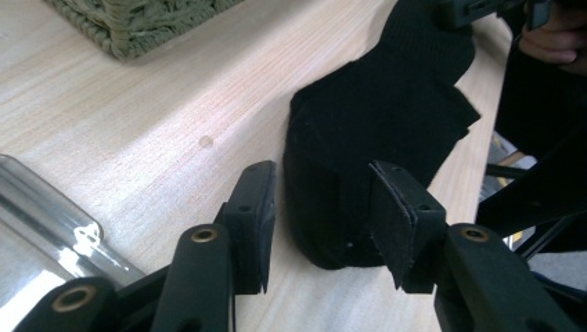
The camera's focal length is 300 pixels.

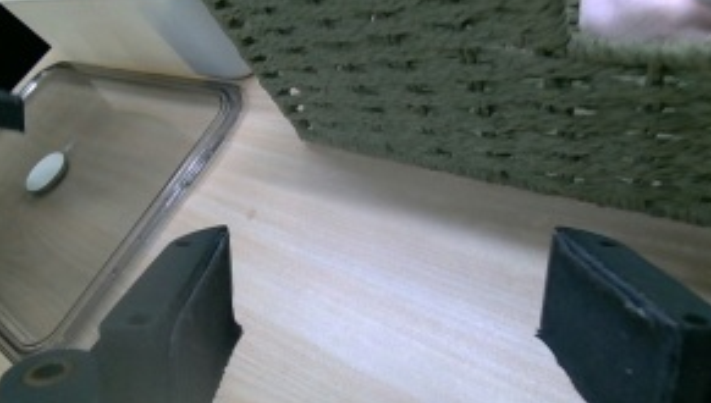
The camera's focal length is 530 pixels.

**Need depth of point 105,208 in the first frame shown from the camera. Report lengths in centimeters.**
11 centimetres, roughly.

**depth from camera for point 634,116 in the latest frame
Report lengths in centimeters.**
Somewhere near 15 centimetres.

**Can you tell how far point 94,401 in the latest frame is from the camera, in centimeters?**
The depth is 6 centimetres.

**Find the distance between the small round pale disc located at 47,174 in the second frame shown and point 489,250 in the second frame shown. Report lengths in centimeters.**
Straight line: 33 centimetres.

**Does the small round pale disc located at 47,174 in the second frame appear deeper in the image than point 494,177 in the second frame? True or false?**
true

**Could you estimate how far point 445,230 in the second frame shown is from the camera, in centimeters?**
Approximately 21 centimetres.

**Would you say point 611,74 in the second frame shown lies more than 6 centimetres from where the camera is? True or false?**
true

